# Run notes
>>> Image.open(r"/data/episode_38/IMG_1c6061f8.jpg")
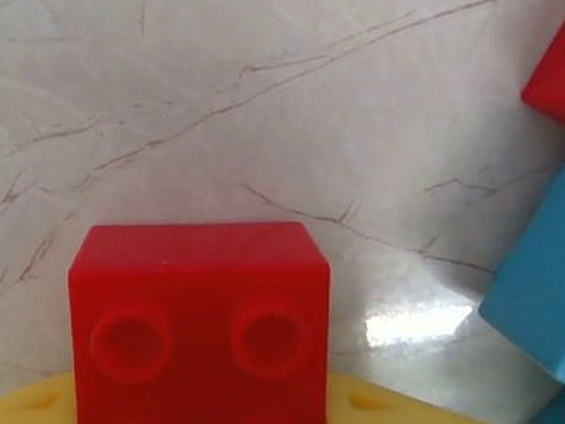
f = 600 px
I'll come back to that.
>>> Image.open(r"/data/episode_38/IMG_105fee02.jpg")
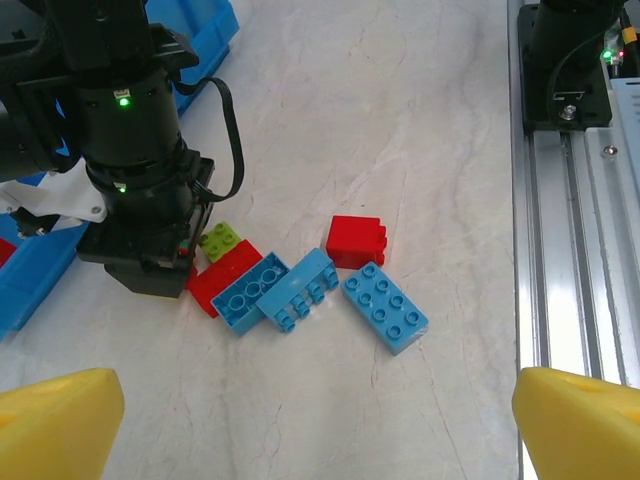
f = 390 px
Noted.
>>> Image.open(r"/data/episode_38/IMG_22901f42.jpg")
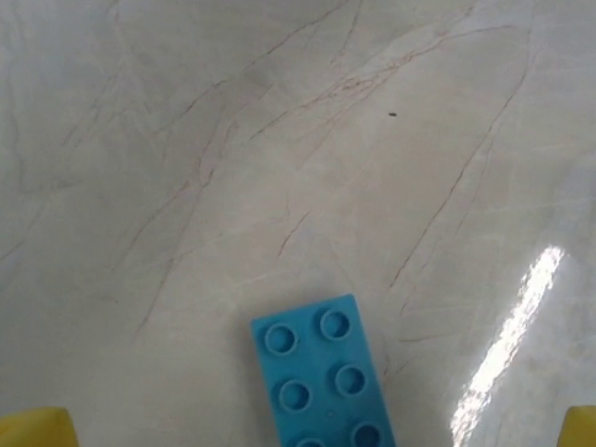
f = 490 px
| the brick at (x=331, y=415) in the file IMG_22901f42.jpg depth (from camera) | 132 millimeters |
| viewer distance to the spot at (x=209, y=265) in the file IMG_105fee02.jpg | 354 millimeters |
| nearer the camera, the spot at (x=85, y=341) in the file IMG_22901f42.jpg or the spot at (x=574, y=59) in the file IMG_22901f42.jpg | The spot at (x=85, y=341) in the file IMG_22901f42.jpg |
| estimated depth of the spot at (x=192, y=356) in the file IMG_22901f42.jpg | 154 millimeters |
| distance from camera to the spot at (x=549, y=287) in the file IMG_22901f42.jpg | 162 millimeters |
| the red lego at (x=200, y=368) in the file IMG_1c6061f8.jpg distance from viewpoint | 72 millimeters |
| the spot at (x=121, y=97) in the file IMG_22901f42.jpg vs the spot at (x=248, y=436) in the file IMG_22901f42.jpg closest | The spot at (x=248, y=436) in the file IMG_22901f42.jpg |
